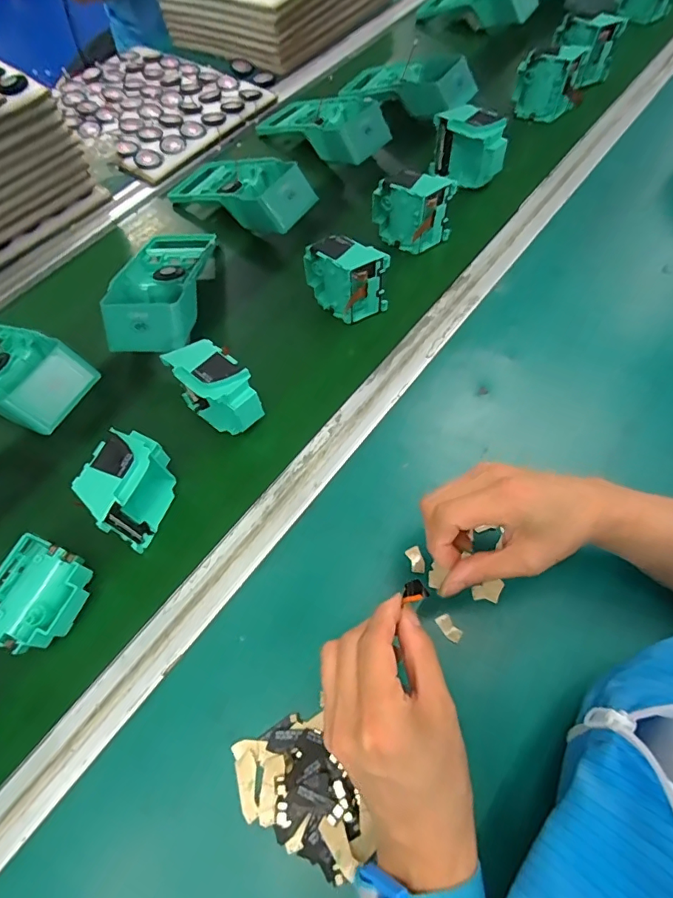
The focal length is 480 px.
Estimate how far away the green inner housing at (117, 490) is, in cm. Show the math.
Endpoints: (154, 441), (101, 530)
Physical size ≈ 8.5 cm
Size in pixels = √((154 − 101)² + (530 − 441)²) = 104 px
Depth = focal length × physical size / size in pixels = 480 × 8.5 / 104 = 39.2 cm
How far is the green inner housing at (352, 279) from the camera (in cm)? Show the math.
Endpoints: (347, 237), (347, 324)
Physical size ≈ 9.0 cm
Size in pixels = 324 − 237 = 87 px
Depth = focal length × physical size / size in pixels = 480 × 9.0 / 87 = 49.7 cm
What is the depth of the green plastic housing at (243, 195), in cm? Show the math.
Endpoints: (184, 180), (314, 204)
Physical size ≈ 16.1 cm
Size in pixels = √((314 − 184)² + (204 − 180)²) = 132 px
Depth = focal length × physical size / size in pixels = 480 × 16.1 / 132 = 58.5 cm
